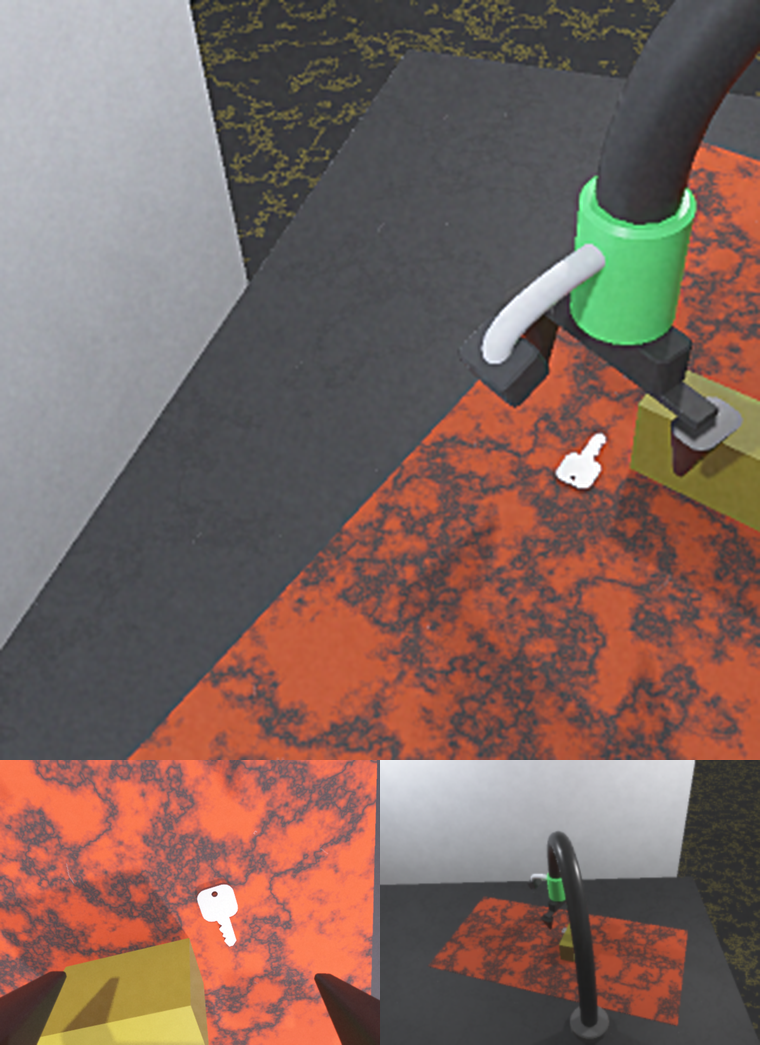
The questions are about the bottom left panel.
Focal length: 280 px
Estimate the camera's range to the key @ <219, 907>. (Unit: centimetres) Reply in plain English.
The range from the camera to the key @ <219, 907> is 17 cm.
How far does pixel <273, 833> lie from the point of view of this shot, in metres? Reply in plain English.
From the viewpoint of this photo, pixel <273, 833> is 0.15 m away.
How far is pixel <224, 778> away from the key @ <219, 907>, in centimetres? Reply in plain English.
The Euclidean distance from pixel <224, 778> to the key @ <219, 907> measures 7 cm.
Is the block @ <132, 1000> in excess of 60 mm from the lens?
yes
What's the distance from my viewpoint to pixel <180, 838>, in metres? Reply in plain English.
Measured from the camera, pixel <180, 838> is 0.15 m away.
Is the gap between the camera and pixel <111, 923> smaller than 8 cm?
no
